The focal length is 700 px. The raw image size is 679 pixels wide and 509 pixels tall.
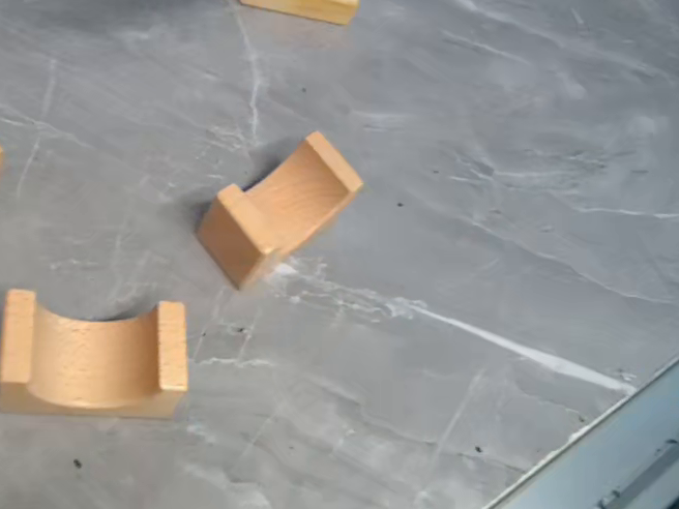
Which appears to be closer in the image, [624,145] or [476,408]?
[476,408]

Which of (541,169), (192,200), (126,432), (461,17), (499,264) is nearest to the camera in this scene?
(126,432)

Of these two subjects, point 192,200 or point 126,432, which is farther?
point 192,200

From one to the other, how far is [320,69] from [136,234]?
13.7 cm

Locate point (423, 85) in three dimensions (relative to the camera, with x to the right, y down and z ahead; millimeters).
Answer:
(39, -82, 382)

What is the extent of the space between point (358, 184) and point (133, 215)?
92 millimetres

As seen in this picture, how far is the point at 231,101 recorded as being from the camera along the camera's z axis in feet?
1.049

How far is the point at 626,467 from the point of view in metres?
0.328

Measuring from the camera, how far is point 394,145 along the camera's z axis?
13.85 inches

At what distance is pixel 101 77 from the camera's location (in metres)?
0.294

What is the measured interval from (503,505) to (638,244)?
16.4cm

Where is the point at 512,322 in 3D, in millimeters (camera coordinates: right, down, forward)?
(71, 28, 333)

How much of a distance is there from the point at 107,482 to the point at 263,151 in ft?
0.505

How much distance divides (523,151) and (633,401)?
125mm

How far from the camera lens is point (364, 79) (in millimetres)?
365

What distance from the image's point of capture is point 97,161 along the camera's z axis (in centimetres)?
27.3

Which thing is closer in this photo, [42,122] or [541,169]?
[42,122]

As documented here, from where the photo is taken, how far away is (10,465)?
8.19 inches

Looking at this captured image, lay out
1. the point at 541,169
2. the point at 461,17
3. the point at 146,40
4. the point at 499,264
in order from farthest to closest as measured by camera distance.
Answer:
the point at 461,17
the point at 541,169
the point at 499,264
the point at 146,40

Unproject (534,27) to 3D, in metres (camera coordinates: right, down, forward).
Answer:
(0.108, -0.125, 0.449)

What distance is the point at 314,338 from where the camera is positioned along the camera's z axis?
0.282m

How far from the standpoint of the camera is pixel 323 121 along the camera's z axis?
13.36 inches

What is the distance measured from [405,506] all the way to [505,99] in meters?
0.223
